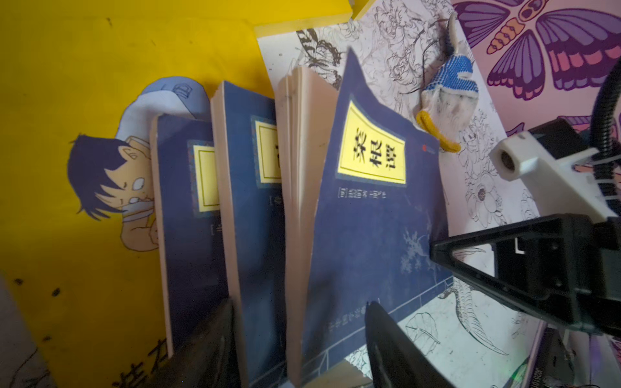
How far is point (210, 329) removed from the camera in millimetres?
74

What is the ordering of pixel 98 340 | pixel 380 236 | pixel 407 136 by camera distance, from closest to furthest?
1. pixel 98 340
2. pixel 380 236
3. pixel 407 136

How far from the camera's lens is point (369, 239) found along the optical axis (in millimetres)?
127

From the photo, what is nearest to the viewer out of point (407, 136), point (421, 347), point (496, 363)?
point (407, 136)

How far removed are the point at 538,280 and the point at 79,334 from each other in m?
0.254

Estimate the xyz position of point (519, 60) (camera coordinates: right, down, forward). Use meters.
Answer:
(0.391, -0.212, 0.382)

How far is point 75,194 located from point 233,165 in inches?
2.77

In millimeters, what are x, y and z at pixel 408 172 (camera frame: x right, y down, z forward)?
(84, -12, 164)

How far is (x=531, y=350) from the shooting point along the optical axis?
285mm

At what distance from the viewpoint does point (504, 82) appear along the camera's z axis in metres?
0.406

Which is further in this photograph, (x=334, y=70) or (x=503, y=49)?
(x=503, y=49)

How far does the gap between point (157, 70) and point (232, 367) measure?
13.8 centimetres

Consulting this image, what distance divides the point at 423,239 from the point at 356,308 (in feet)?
0.318

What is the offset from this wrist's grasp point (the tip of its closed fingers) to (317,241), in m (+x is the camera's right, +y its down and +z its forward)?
(0.009, -0.029, 0.004)

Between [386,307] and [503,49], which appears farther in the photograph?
[503,49]

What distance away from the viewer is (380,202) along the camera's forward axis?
0.441 feet

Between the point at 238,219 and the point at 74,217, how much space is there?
0.071 m

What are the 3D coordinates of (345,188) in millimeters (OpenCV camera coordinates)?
(24, -1, 110)

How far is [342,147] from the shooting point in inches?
4.21

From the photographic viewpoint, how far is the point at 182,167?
98mm

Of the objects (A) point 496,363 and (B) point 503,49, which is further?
(B) point 503,49

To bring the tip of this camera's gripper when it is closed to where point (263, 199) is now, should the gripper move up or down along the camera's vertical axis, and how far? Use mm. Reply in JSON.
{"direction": "up", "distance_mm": 46}

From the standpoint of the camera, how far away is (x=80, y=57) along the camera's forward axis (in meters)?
0.100

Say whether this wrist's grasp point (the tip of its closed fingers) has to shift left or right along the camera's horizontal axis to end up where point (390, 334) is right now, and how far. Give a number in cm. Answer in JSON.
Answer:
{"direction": "right", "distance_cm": 3.1}

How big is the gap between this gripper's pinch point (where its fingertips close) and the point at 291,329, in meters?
0.008

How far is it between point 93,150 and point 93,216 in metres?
0.028

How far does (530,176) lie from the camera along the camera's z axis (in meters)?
0.183
